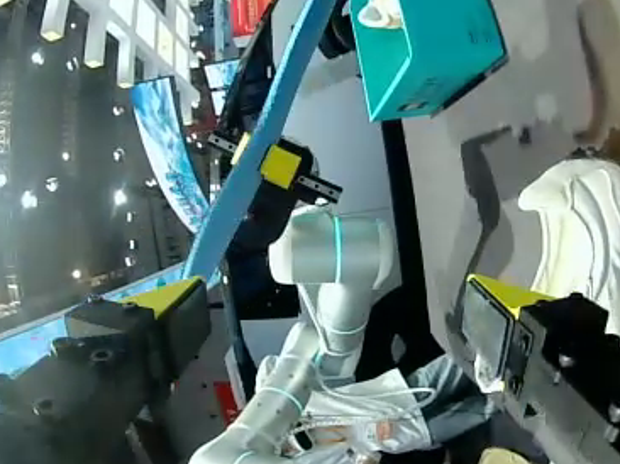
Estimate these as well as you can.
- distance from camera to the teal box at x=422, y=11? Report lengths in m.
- 0.38 m from the camera.
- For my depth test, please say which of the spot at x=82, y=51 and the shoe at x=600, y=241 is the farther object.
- It would be the spot at x=82, y=51.
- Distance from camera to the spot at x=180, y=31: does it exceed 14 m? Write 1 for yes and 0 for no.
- 0
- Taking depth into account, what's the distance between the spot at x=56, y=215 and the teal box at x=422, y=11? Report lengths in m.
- approx 6.34 m
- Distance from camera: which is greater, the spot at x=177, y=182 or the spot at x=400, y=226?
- The spot at x=177, y=182 is more distant.
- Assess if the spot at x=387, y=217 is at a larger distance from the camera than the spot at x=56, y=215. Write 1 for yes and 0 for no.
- 0
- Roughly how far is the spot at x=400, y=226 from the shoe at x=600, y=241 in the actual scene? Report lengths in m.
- Looks like 2.55 m.
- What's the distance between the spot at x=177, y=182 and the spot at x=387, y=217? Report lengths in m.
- Looks like 5.15 m.
